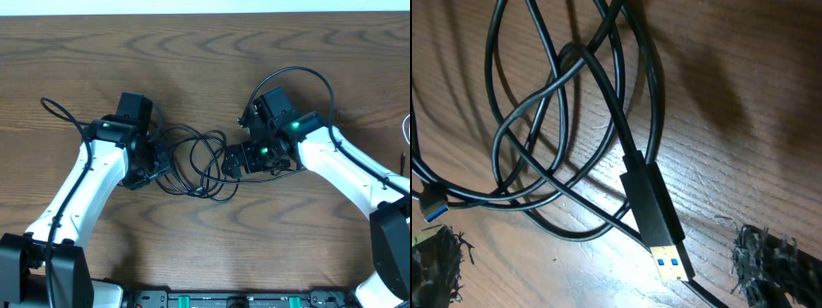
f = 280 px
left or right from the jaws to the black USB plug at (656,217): right
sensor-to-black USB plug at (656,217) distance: 4 inches
